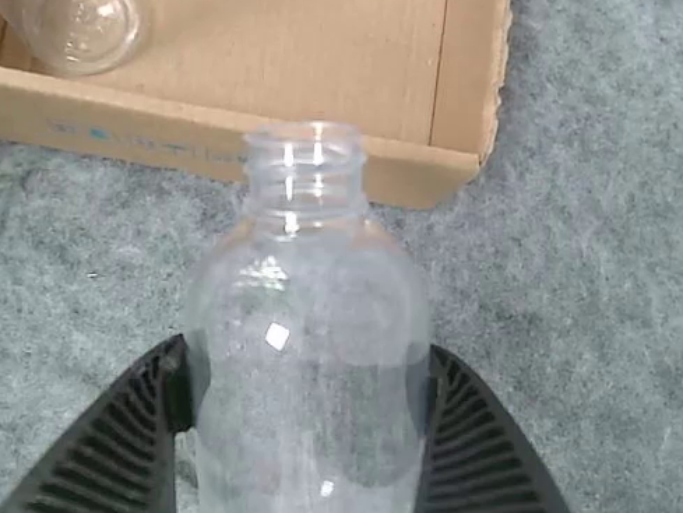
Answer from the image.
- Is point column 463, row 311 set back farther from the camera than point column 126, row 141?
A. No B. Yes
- B
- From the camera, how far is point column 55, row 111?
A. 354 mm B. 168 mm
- B
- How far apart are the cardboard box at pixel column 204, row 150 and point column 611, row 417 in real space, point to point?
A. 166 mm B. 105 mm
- A
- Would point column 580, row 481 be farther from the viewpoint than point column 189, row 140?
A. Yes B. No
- A
